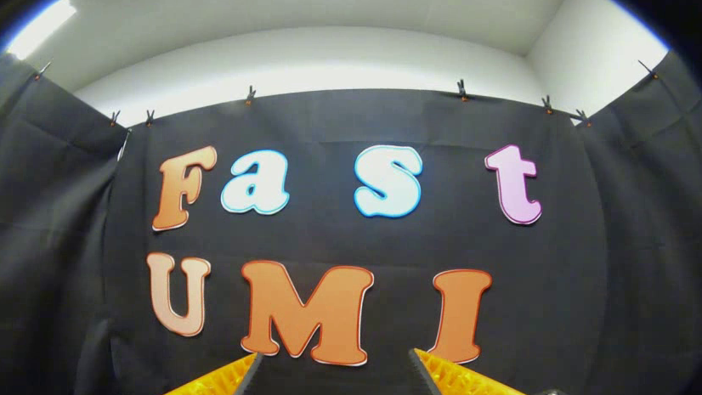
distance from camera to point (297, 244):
69.2 cm.
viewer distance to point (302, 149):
78.8 cm.
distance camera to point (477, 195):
68.5 cm.
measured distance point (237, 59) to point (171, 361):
176.3 cm.
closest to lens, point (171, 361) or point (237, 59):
Point (171, 361).
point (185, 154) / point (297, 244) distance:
57.8 cm.
